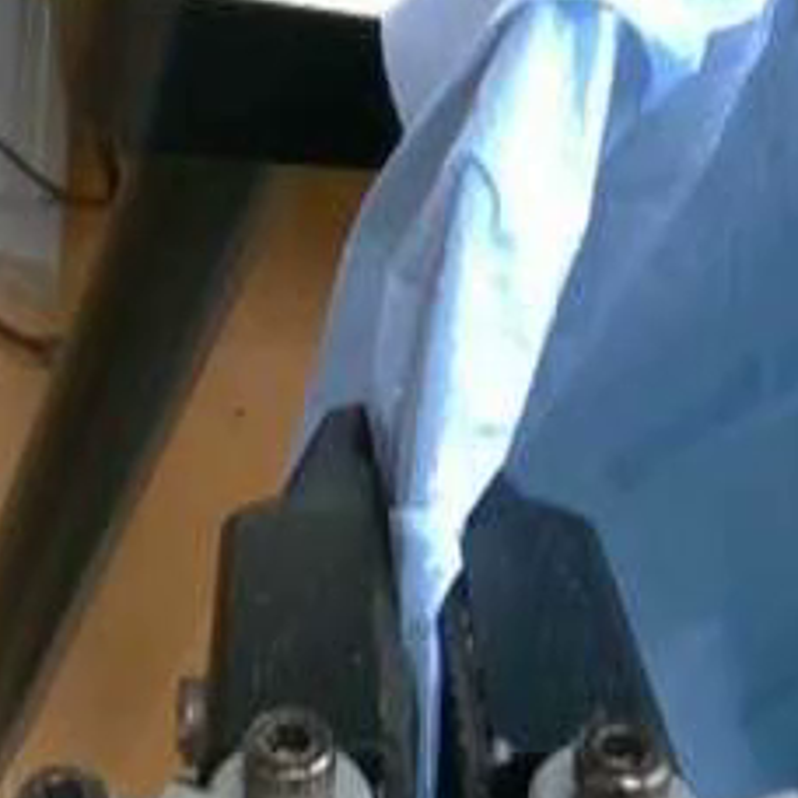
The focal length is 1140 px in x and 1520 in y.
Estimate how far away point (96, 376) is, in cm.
38.7
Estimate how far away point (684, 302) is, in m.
0.194
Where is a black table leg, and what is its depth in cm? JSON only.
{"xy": [176, 243], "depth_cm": 34.6}
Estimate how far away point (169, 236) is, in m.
0.345
